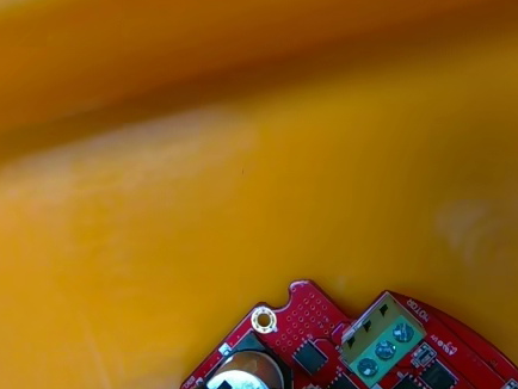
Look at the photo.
Operator: Is the green terminal block near x=387, y=333 narrow enough to fit in the gripper, which opens to 0.9 inches? (yes/no)
Robot: yes
Operator: The red circuit board near x=478, y=372 is where the green terminal block near x=387, y=333 has to end up. Which way does it move, left or right?
Robot: right
